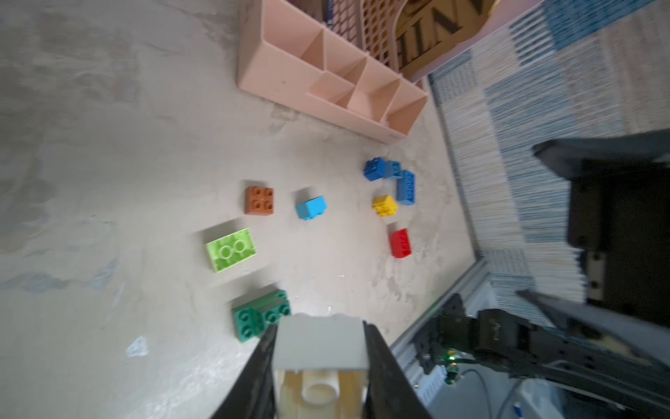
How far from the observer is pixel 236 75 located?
0.314 meters

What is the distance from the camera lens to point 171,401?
0.220m

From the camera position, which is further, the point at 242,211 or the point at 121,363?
the point at 242,211

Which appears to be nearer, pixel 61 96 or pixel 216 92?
pixel 61 96

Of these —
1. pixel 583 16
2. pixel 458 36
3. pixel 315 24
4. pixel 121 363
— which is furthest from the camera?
pixel 583 16

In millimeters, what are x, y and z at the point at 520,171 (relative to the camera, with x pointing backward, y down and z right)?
(-592, -76, 496)

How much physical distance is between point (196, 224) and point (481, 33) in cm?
43.7

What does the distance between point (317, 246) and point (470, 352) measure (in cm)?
34.6

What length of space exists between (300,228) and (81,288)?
0.221 meters

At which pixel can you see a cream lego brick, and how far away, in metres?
(320, 340), 0.078 metres

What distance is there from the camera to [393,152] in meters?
0.503

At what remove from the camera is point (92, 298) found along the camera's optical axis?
0.202 m

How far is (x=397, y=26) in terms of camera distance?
1.417 ft

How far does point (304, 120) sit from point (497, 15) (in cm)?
28.8

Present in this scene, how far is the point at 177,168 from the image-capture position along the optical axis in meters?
0.256

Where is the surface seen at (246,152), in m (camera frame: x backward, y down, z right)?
(-0.305, -0.061, -0.100)

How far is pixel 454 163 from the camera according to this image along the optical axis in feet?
2.309

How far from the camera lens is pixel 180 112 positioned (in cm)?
26.7
